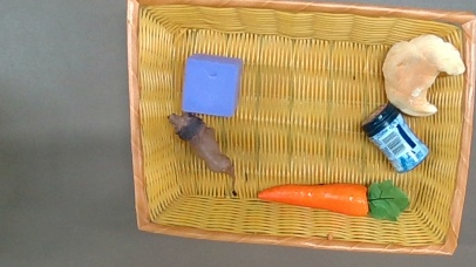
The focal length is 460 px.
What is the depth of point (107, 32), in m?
0.57
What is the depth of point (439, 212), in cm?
56.3
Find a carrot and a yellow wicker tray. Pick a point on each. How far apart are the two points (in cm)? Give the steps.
Carrot: at (381, 200), depth ≈ 56.9 cm
Yellow wicker tray: at (311, 56), depth ≈ 56.4 cm
Gap across the image ≈ 20.0 cm
Depth gap = 56.9 - 56.4 = 0.5 cm
Total distance = √(gap across the image² + depth gap²) = √(20.0² + 0.5²) = 20.0 cm
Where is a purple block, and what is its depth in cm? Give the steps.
Pixel: (212, 75)
Edges: (207, 114), (215, 56)
Apparent span = √((215 - 207)² + (114 - 56)²) = 59 px
True span ≈ 6.7 cm
Depth = focal length × true span / apparent span = 460 × 6.7 / 59 = 52.2 cm
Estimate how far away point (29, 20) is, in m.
0.58
